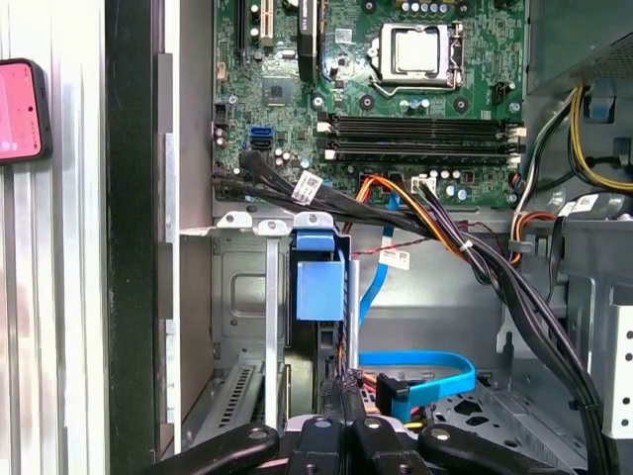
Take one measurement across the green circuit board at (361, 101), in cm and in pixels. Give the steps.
Physical size ~ 24.2 cm
Opposite edges: (214, 99), (521, 104)
Apparent size = sqrt((521 - 214)**2 + (104 - 99)**2) = 307 px
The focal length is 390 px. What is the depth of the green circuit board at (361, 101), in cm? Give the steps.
Depth = focal length * physical size / apparent size = 390 * 24.2 / 307 = 30.7 cm
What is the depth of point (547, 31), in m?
0.295
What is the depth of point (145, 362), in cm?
15.6
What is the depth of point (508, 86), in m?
0.300
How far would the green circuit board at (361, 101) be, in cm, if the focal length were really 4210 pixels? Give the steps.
Depth = focal length * physical size / apparent size = 4210 * 24.2 / 307 = 331.9 cm
